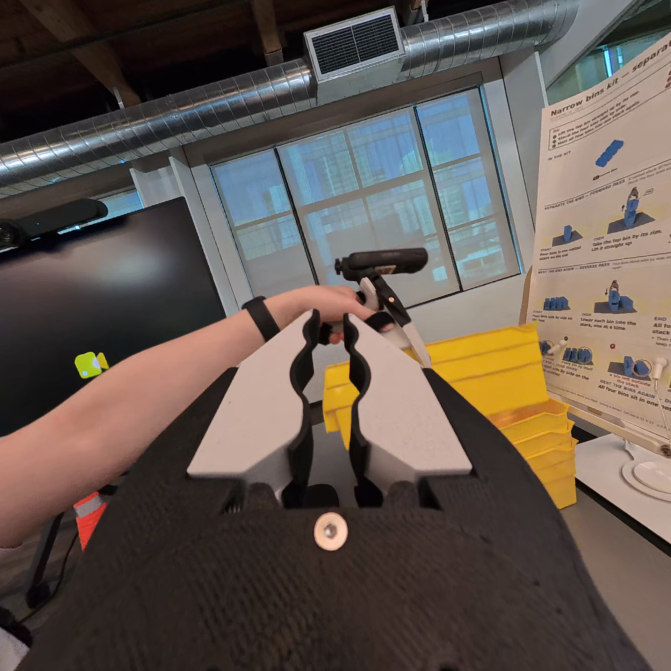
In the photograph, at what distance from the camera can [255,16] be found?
2.00 meters

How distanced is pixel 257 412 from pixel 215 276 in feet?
9.65

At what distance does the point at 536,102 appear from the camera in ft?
8.63

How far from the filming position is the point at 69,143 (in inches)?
83.72

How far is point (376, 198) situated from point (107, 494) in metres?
3.39

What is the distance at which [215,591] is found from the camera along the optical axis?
4.3cm

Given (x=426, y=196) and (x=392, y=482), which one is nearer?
(x=392, y=482)

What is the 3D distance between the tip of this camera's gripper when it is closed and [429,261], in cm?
332.3

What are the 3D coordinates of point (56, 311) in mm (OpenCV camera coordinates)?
(-1545, -131, 1559)

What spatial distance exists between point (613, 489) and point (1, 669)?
2.434ft

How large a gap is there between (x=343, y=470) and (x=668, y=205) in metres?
0.65

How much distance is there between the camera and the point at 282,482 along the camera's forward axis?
7.2cm

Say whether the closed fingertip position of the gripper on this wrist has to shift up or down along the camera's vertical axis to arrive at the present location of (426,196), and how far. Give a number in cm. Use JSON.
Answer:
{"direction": "up", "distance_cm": 152.5}

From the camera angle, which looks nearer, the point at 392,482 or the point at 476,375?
the point at 392,482

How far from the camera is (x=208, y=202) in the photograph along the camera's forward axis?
9.521ft

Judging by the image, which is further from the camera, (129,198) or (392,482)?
(129,198)

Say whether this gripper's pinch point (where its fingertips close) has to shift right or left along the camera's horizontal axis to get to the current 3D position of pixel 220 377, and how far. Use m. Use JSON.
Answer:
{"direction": "left", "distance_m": 0.035}

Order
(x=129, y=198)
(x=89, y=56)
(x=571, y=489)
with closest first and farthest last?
(x=571, y=489) < (x=89, y=56) < (x=129, y=198)

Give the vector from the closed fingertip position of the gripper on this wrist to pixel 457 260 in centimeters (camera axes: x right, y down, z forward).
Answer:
(138.8, -83.7, 304.1)

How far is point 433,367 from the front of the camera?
0.35 m

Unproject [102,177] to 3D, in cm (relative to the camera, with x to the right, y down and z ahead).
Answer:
(-225.3, -153.5, 272.7)

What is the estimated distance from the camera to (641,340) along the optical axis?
0.32m

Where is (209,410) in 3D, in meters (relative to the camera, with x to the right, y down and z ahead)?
(-0.036, 0.021, 0.079)

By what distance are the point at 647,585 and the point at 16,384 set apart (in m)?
2.50

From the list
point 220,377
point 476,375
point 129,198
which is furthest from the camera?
point 129,198

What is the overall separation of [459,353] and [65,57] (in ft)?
11.40

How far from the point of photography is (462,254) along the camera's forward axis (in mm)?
3190
